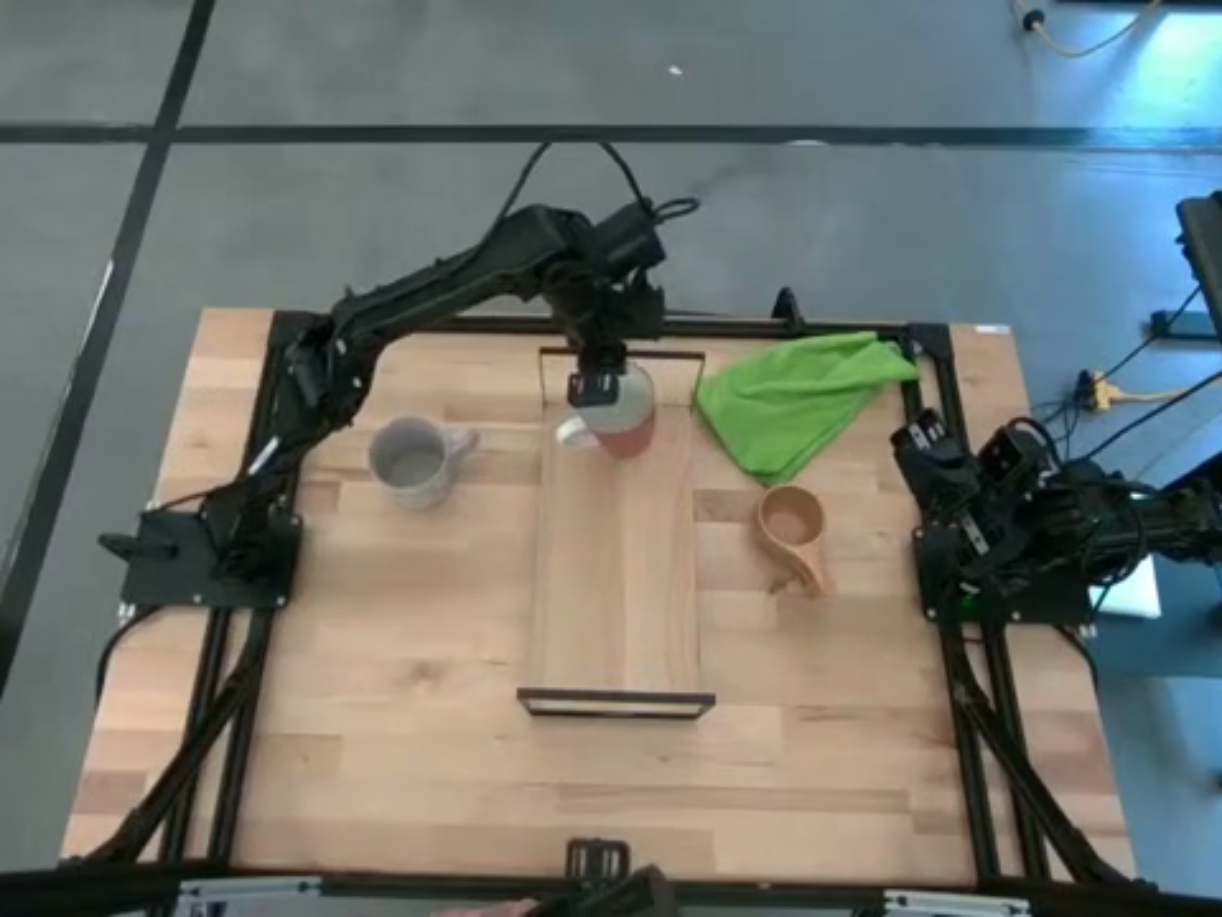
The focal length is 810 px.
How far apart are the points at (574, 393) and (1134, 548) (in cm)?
66.8
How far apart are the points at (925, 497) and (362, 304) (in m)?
0.555
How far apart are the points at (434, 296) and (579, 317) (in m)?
0.170
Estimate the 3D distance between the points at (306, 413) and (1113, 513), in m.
0.766
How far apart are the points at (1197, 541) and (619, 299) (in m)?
0.697
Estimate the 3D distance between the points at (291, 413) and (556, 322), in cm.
28.6
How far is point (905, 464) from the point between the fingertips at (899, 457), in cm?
0.8
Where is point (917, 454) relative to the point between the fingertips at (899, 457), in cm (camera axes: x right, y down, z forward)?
2.0, -0.2, 1.0
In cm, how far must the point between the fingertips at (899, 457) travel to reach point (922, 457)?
2.8
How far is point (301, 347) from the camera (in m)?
0.797
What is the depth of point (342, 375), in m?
0.748
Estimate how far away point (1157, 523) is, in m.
0.867
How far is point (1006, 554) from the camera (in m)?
0.718
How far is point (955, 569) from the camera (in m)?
0.742
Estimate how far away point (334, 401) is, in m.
0.761
